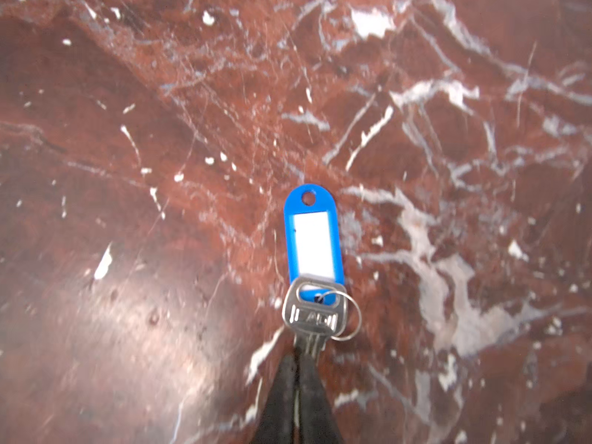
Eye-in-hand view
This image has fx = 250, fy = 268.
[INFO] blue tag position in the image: (312, 239)
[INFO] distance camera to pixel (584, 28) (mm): 128
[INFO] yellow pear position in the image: no yellow pear visible
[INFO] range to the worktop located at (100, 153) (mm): 108
